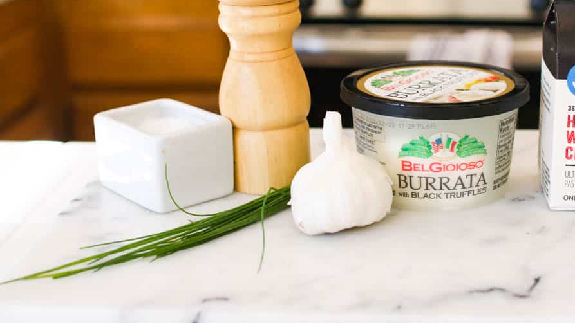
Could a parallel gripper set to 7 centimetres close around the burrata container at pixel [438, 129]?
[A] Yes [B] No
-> B
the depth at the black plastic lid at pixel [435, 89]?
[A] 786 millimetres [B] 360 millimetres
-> A
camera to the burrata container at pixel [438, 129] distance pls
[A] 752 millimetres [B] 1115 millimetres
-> A
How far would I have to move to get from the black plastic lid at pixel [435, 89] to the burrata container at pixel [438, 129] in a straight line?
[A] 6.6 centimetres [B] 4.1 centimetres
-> B
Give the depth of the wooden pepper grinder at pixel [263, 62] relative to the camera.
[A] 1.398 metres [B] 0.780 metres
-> B
